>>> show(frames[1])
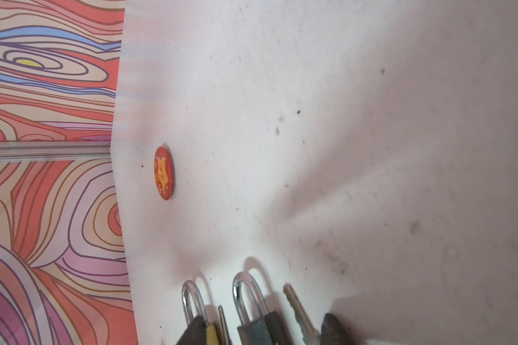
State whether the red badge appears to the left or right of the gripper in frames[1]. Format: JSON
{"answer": "left"}
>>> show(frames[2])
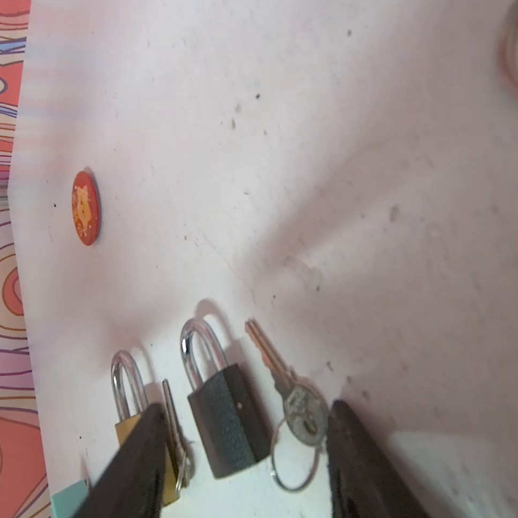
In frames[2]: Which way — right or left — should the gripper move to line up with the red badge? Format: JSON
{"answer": "left"}
